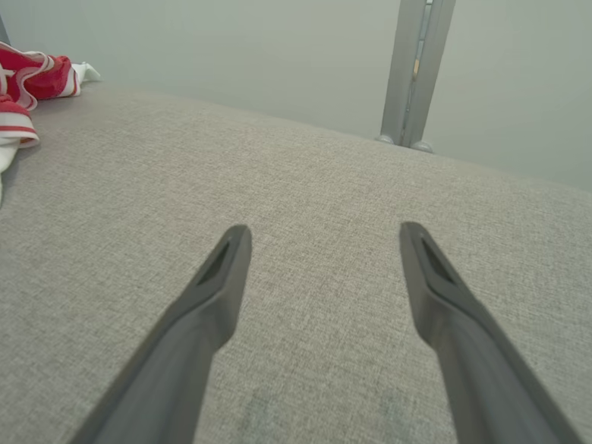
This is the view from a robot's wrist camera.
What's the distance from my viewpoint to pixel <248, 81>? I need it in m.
0.712 meters.
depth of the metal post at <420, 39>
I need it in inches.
21.5 inches.
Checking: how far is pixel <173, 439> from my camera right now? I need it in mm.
63 millimeters.
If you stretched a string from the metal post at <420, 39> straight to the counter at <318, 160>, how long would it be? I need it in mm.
378 millimeters.
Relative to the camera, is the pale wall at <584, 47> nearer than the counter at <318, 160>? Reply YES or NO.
NO.
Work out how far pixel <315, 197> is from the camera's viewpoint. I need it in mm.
248 millimeters.
